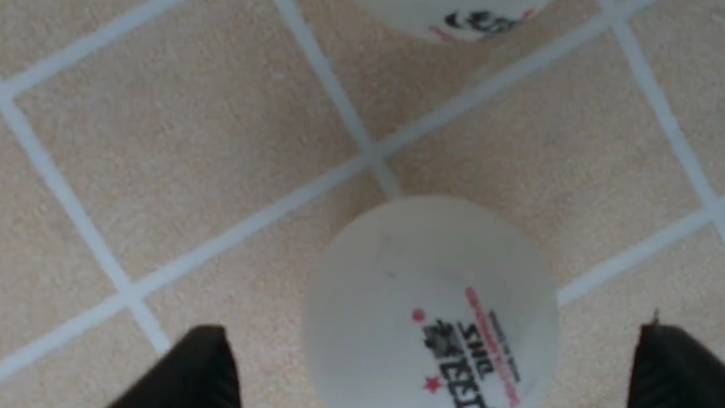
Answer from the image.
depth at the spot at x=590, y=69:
16.7 cm
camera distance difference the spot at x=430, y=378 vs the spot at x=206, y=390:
3.5 cm
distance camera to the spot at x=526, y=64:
16.7 cm
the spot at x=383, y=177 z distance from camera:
17.0 cm
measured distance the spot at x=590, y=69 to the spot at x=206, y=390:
9.7 cm
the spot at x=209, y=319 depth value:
17.4 cm
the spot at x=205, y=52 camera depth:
16.5 cm
